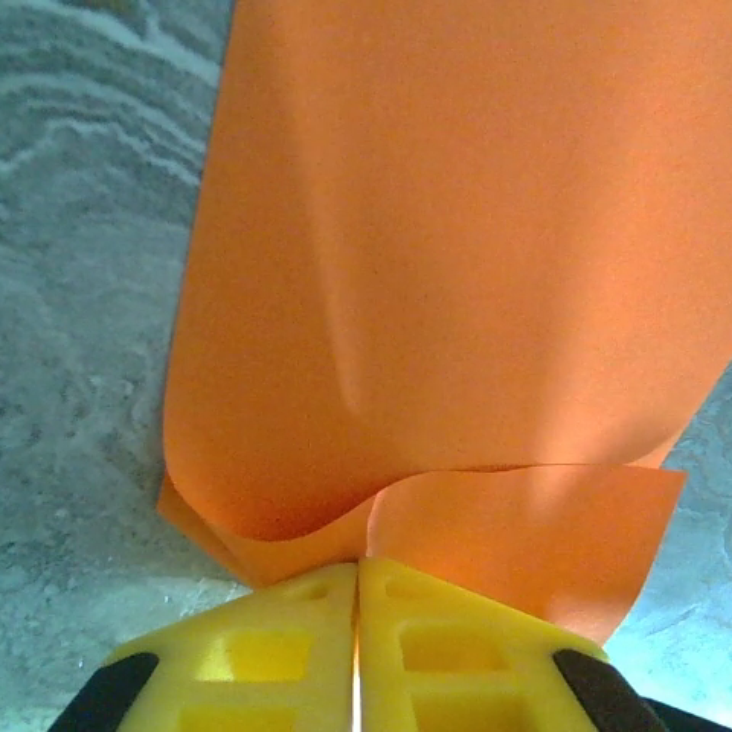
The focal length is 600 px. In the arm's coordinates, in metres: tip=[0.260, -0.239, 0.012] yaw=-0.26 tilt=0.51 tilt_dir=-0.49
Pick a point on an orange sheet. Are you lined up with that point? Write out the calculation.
Orange sheet: pixel (496, 229)
Where the gripper would land: (349, 589)
Gap right in the picture ≈ 0.020 m
Gap up in the picture ≈ 0.055 m
Picture right, in the arm's axes = (cos(yaw), sin(yaw)) = (cos(-0.26), sin(-0.26)) = (0.966, -0.257)
Picture up, in the arm's axes = (-sin(yaw), cos(yaw)) = (0.257, 0.966)
Move = gap right × picture right + gap up × picture up = 0.020 × (0.966, -0.257) + 0.055 × (0.257, 0.966) = (0.033, 0.048) m
Goal = tip + move = (0.260, -0.239) + (0.033, 0.048) = (0.293, -0.191) m
Length of the move = √(0.033² + 0.048²) = 0.058 m
Lined up (within 0.02 m)? 0.058 ≥ 0.02, so no
